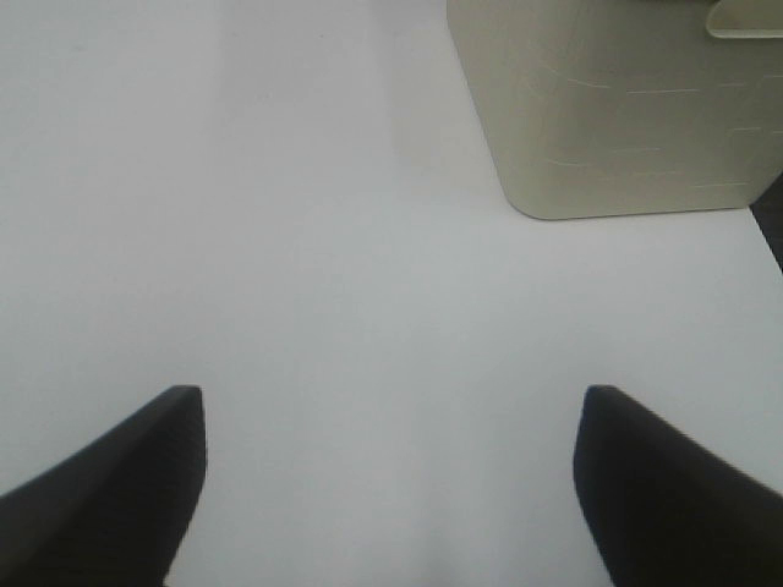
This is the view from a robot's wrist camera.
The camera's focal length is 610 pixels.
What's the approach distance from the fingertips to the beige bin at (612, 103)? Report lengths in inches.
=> 10.6 in
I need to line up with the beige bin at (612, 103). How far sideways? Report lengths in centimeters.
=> 13.5 cm right
